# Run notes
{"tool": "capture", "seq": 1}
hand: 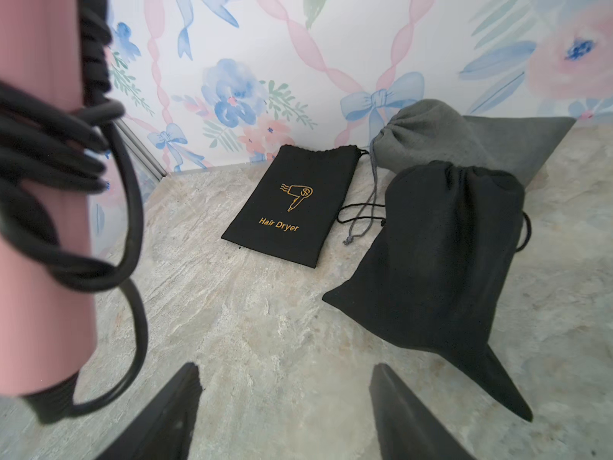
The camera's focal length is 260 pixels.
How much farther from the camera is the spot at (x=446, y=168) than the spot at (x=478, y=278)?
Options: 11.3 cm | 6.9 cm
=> 6.9 cm
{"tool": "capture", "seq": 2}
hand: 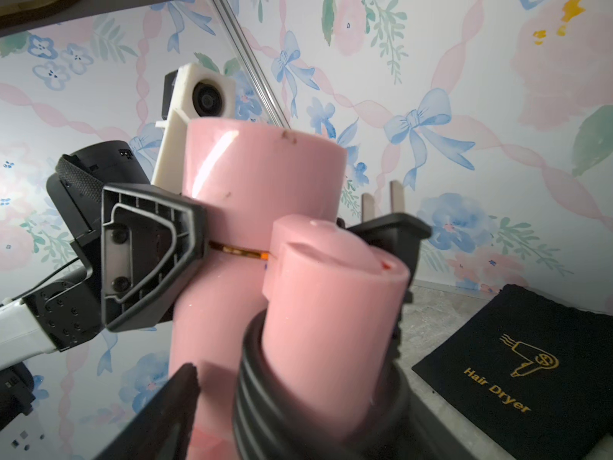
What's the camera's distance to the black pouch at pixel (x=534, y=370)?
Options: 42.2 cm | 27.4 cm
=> 42.2 cm
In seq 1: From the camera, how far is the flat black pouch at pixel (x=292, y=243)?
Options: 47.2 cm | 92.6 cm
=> 47.2 cm
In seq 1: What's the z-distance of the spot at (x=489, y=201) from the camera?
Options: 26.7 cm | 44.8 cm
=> 26.7 cm
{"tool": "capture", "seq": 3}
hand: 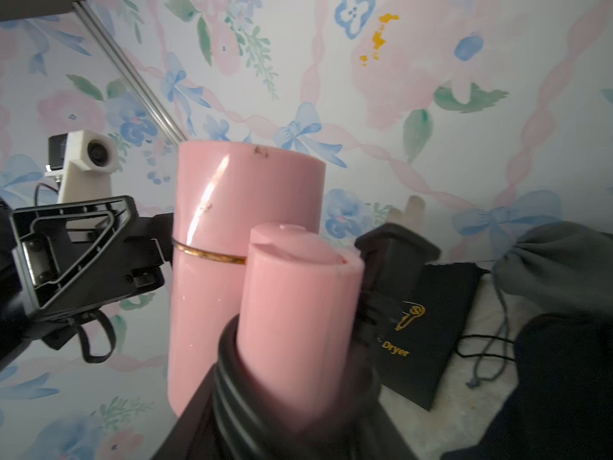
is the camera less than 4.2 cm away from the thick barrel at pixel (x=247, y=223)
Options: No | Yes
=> No
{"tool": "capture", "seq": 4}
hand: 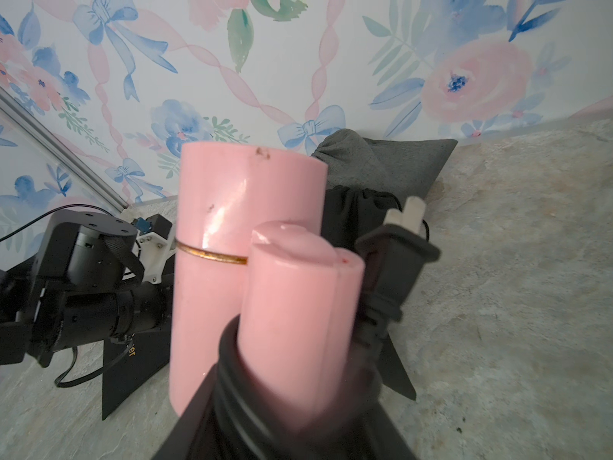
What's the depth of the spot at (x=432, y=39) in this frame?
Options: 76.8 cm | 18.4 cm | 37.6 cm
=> 37.6 cm
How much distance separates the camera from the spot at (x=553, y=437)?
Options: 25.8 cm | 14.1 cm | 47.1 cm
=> 25.8 cm
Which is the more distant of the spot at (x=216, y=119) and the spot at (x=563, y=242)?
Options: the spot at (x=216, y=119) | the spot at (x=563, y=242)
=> the spot at (x=216, y=119)
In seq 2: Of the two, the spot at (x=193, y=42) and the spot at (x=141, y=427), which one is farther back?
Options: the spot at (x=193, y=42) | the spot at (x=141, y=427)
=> the spot at (x=193, y=42)
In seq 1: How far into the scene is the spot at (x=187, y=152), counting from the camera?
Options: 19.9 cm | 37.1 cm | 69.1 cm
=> 69.1 cm
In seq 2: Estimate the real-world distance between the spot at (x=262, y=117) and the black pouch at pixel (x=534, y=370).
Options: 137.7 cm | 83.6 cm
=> 83.6 cm
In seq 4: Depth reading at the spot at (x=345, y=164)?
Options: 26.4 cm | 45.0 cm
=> 45.0 cm
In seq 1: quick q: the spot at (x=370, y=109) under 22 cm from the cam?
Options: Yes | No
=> No
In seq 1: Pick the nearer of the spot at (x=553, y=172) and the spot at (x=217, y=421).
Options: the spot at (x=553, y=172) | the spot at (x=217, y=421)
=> the spot at (x=217, y=421)
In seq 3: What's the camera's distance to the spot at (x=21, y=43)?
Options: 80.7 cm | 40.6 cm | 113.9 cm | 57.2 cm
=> 57.2 cm
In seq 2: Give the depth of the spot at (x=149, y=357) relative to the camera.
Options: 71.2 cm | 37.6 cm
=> 71.2 cm
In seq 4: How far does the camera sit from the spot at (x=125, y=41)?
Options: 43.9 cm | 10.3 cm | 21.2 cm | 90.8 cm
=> 43.9 cm
